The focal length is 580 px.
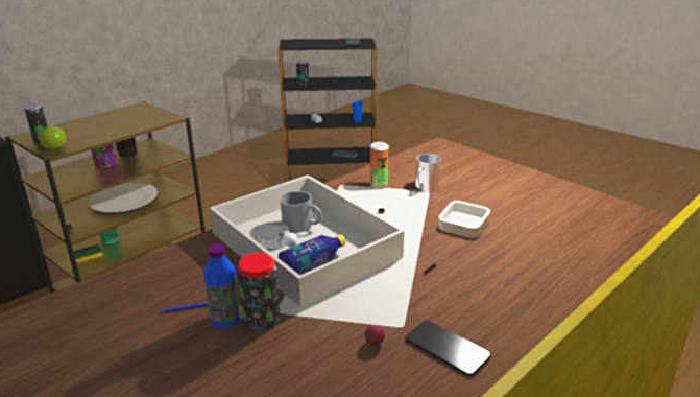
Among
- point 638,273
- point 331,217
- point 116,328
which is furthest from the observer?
point 331,217

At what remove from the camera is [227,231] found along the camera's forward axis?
144.1cm

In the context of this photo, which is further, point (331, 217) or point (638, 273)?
point (331, 217)

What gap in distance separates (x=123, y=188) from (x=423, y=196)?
1.339m

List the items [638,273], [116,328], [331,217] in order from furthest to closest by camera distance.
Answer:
1. [331,217]
2. [116,328]
3. [638,273]

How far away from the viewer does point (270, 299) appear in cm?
115.5

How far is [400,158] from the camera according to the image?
1.943 meters

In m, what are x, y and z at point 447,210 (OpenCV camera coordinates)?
(0.262, 0.032, 1.555)

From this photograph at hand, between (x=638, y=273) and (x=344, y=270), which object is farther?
(x=344, y=270)

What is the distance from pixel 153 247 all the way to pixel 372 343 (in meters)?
1.451

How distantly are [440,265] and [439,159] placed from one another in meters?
0.434

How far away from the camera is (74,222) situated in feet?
7.174

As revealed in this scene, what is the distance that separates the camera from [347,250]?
1.437m

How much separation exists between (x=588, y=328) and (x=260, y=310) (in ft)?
1.991

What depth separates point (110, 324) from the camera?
47.76 inches

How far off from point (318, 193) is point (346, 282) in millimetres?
381

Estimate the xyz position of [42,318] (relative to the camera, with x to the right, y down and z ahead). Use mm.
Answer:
(-632, 245, 1236)

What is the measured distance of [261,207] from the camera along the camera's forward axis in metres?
1.583

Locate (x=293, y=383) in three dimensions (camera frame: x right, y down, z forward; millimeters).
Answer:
(-100, 331, 1055)

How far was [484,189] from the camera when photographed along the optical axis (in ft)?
5.668

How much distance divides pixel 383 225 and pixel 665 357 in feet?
2.767

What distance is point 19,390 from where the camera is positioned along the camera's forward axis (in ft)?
3.479

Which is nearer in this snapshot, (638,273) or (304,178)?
(638,273)
